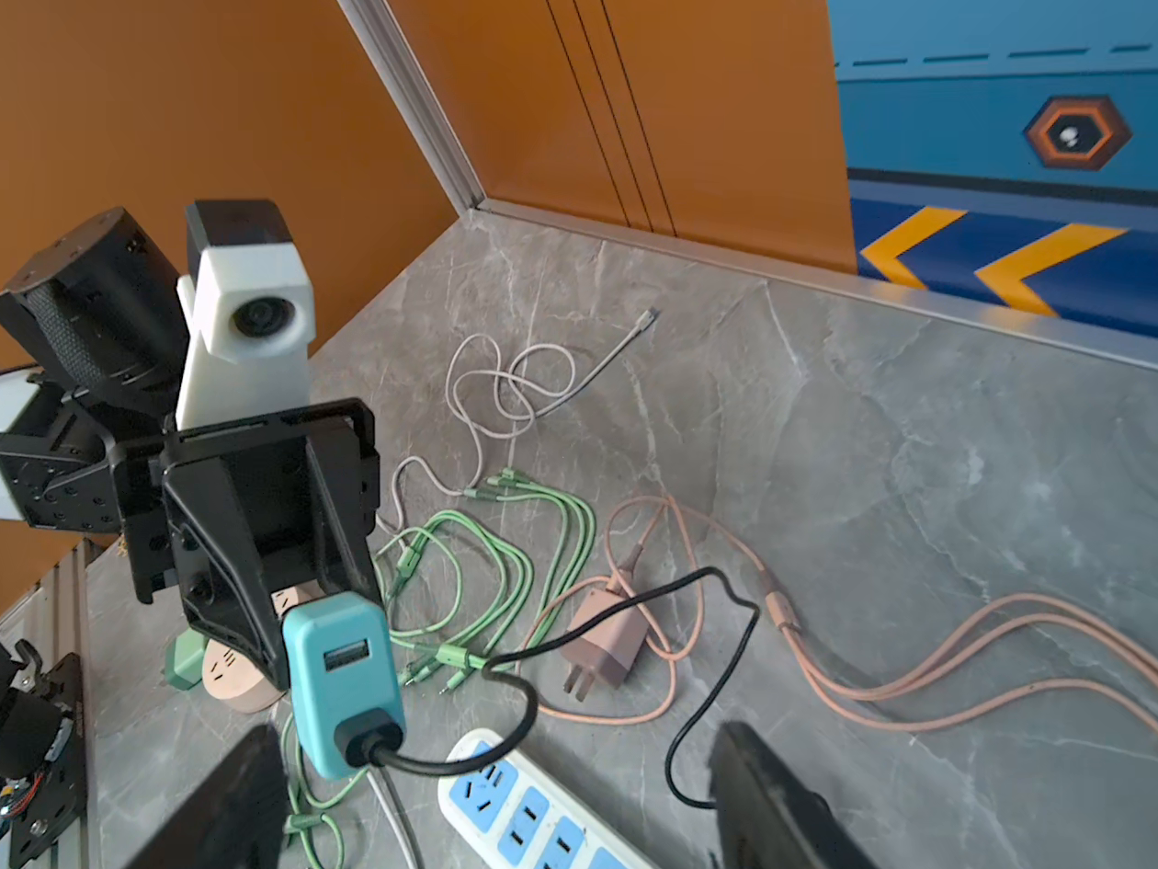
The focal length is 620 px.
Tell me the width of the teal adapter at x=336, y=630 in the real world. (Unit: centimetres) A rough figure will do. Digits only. 3
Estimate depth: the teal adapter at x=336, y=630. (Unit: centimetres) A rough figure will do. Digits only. 17
